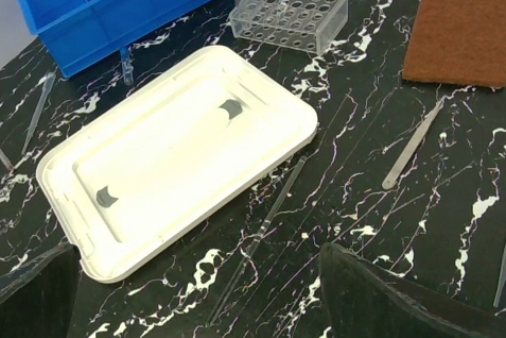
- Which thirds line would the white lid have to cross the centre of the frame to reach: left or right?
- right
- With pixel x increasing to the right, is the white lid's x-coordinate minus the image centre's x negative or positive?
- negative
